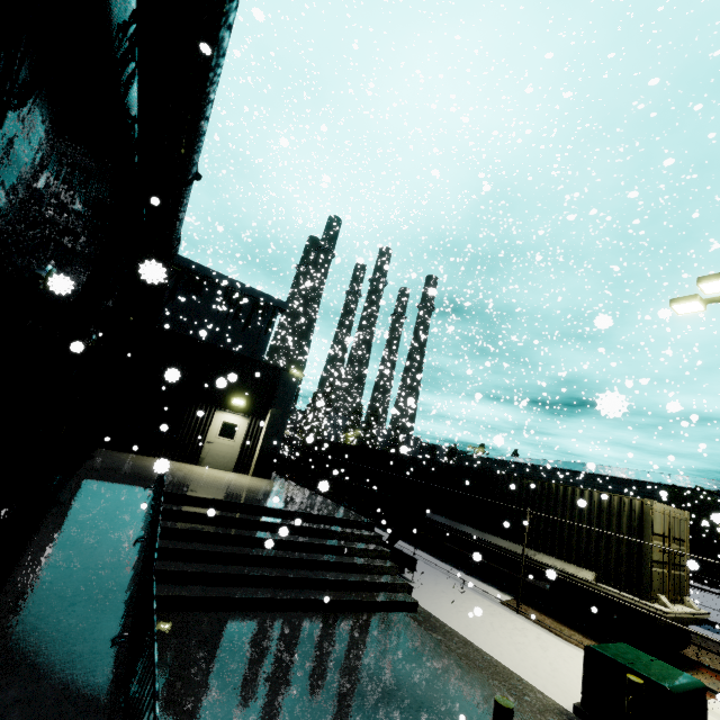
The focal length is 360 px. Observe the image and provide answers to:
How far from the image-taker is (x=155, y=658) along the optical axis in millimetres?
3443

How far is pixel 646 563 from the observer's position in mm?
9930

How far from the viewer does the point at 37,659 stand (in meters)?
3.98

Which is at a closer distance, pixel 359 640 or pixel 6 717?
pixel 6 717

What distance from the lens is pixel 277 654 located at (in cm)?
594

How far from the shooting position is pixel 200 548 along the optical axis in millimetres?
7797

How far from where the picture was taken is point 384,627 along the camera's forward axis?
7898mm

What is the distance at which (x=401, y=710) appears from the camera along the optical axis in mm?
5301

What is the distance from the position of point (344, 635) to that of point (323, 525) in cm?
362

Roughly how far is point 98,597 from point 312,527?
18.7ft

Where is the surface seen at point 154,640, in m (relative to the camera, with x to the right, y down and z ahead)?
(-2.07, 2.83, 3.62)

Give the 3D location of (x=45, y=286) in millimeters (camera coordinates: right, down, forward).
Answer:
(-5227, -1225, 5984)

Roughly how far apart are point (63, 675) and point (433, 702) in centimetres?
512

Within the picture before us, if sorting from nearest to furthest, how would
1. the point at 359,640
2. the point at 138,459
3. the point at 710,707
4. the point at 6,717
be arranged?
the point at 6,717 → the point at 359,640 → the point at 710,707 → the point at 138,459

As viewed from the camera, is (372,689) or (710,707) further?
(710,707)

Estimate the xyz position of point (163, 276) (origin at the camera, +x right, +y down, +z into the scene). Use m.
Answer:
(-1.36, -0.58, 2.49)

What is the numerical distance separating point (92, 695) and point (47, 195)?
7030 millimetres

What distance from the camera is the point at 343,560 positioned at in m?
9.49

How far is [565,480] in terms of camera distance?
43188 millimetres

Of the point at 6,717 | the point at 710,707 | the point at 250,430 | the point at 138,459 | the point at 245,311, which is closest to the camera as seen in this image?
the point at 6,717

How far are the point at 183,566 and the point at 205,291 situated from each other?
2807 cm

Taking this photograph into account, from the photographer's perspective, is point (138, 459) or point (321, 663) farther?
point (138, 459)

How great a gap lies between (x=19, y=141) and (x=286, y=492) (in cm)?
1217
